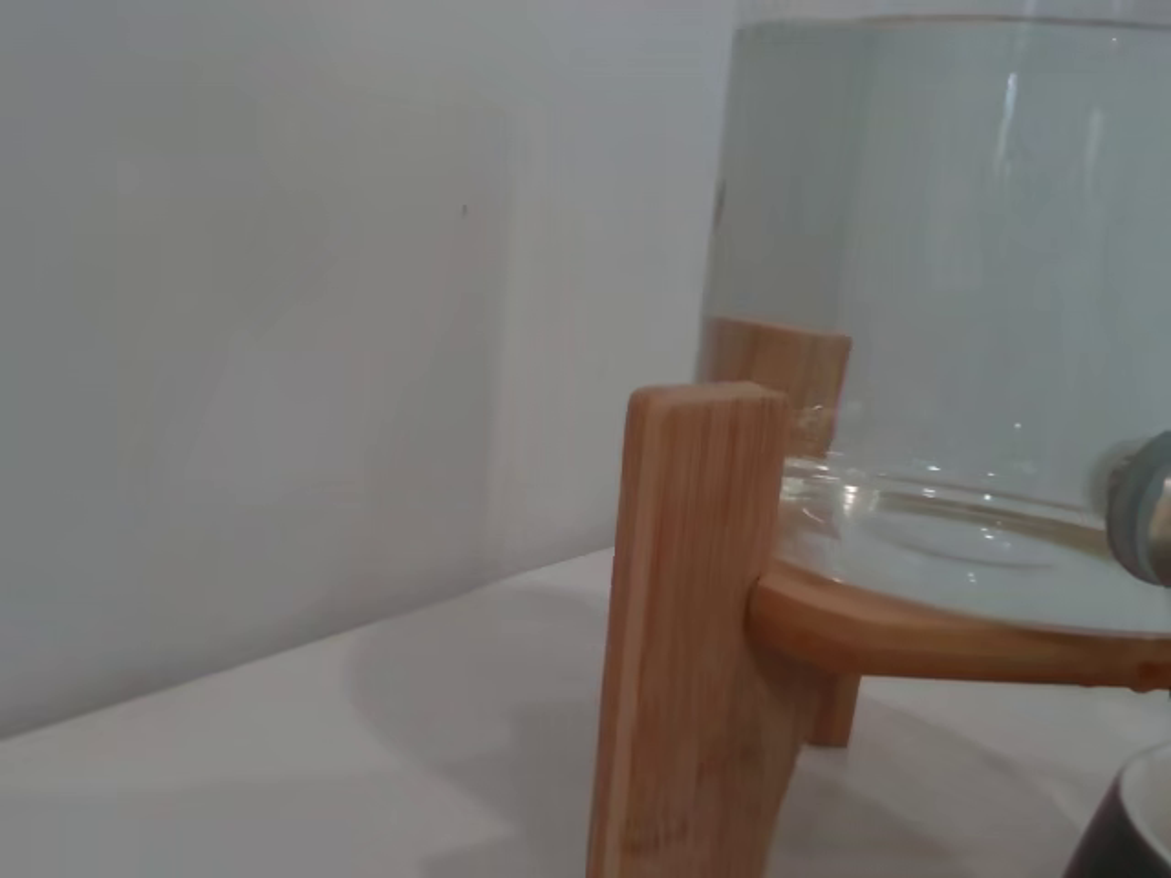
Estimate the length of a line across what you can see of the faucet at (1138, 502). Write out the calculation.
Physical size ≈ 2.5 cm
Endpoints: (1138, 449), (1138, 578)
Apparent size = 578 - 449 = 129 px
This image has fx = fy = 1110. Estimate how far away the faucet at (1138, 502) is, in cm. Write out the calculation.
Depth = focal length * physical size / apparent size = 1110 * 2.5 / 129 = 21.5 cm
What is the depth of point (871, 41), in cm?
22.4
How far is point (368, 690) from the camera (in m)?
0.393
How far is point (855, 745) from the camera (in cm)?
38.5
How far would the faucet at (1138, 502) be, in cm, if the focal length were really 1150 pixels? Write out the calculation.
Depth = focal length * physical size / apparent size = 1150 * 2.5 / 129 = 22.3 cm
